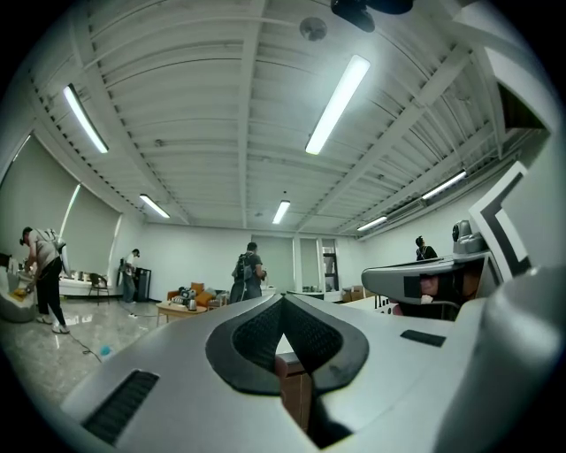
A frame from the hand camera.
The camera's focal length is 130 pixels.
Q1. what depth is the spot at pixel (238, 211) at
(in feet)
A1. about 12.1 ft

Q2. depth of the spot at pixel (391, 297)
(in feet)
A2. about 0.3 ft

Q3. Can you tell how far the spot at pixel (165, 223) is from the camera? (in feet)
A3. about 12.2 ft

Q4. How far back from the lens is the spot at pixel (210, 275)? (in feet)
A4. about 12.2 ft

